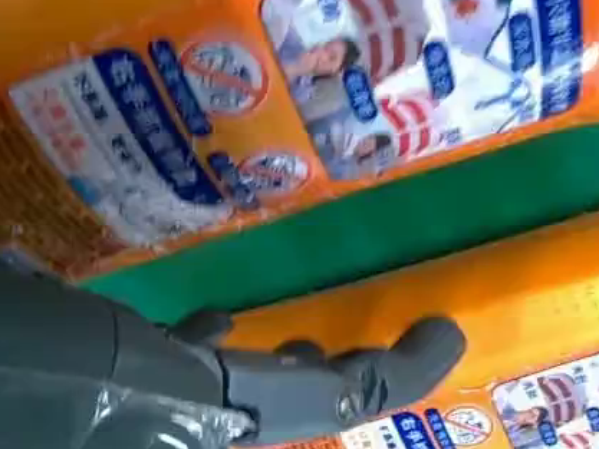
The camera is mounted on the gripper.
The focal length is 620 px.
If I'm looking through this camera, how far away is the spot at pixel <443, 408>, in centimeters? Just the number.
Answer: 24.5
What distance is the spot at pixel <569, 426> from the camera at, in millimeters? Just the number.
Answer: 246
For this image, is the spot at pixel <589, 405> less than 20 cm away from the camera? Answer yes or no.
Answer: No.
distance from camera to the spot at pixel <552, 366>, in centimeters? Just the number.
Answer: 23.5
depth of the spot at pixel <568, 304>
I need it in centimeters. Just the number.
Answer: 23.1
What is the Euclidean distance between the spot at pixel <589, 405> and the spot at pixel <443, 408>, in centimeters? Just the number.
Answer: 5.6
